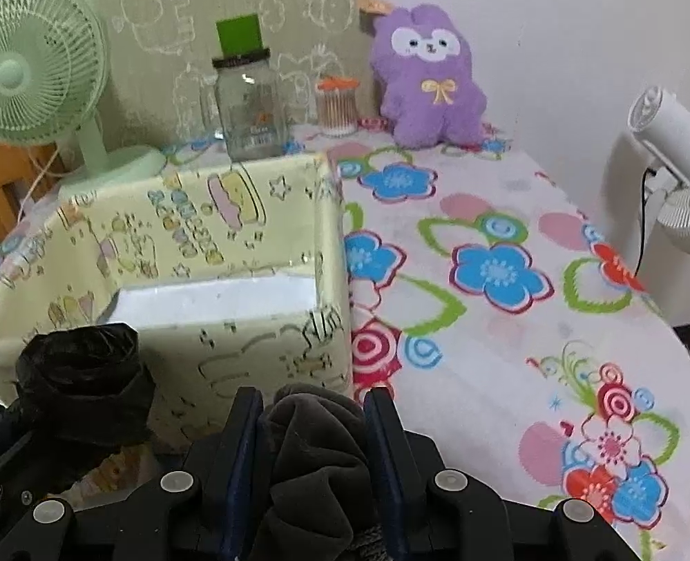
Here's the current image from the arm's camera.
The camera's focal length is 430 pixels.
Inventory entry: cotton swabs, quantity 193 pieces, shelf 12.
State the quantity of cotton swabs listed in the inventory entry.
193 pieces
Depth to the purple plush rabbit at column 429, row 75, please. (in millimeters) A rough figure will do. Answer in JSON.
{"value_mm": 478}
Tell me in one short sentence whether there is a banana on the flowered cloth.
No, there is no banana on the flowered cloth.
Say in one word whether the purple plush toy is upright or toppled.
Upright
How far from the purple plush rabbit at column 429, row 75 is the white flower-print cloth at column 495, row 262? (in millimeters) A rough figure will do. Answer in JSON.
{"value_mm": 284}
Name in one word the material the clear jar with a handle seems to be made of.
Glass
